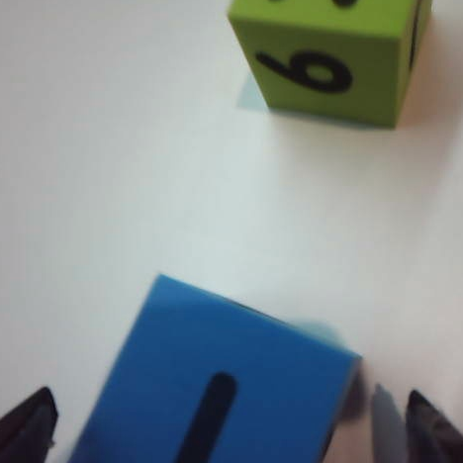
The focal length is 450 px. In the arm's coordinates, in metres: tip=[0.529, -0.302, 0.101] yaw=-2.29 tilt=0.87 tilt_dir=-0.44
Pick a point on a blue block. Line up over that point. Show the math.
Blue block: pixel (219, 390)
Spot straight below the gripper: (228, 406)
Gap right in the image ≈ -0.003 m
Gap up in the image ≈ 0.003 m
Image right, in the arm's axes = (cos(yaw), sin(yaw)) = (cos(-2.29), sin(-2.29)) = (-0.659, -0.752)
Image up, in the arm's axes = (-sin(yaw), cos(yaw)) = (0.752, -0.659)
Move = gap right · image right + gap up · image up = -0.003 · (-0.659, -0.752) + 0.003 · (0.752, -0.659) = (0.004, 0.000) m
New position = tip + move = (0.529, -0.302) + (0.004, 0.000) = (0.533, -0.302) m
Distance to move = √(0.004² + 0.000²) = 0.004 m
Already lined up (within 0.02 m)? 0.004 < 0.02, so yes
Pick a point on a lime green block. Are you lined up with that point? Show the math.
Lime green block: pixel (326, 46)
Spot straight below the gripper: (228, 406)
Gap right in the image ≈ 0.021 m
Gap up in the image ≈ 0.093 m
Image right, in the arm's axes = (cos(yaw), sin(yaw)) = (cos(-2.29), sin(-2.29)) = (-0.659, -0.752)
Image up, in the arm's axes = (-sin(yaw), cos(yaw)) = (0.752, -0.659)
Move = gap right · image right + gap up · image up = 0.021 · (-0.659, -0.752) + 0.093 · (0.752, -0.659) = (0.056, -0.077) m
New position = tip + move = (0.529, -0.302) + (0.056, -0.077) = (0.585, -0.379) m
Distance to move = √(0.056² + (-0.077)²) = 0.095 m
Lined up (within 0.02 m)? 0.095 ≥ 0.02, so no
